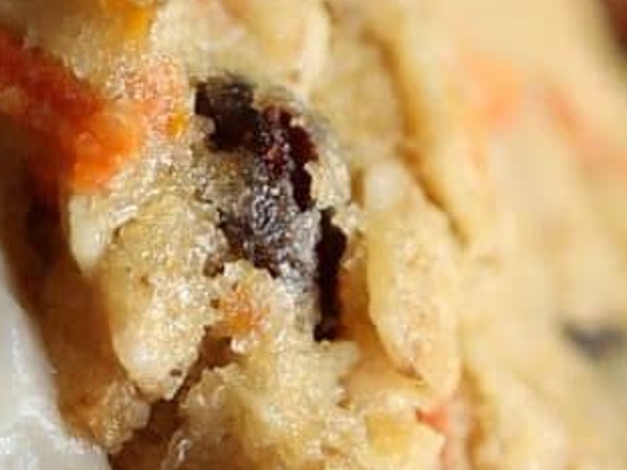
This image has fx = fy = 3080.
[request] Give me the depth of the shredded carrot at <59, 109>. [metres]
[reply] approximately 0.129 metres
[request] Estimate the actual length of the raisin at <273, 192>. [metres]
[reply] approximately 0.012 metres
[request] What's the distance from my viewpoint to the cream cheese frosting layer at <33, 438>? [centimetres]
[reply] approximately 13.0 centimetres
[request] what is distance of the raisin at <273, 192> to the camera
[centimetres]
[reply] approximately 13.2 centimetres
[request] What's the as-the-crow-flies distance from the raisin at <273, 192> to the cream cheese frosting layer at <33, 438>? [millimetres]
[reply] approximately 15 millimetres
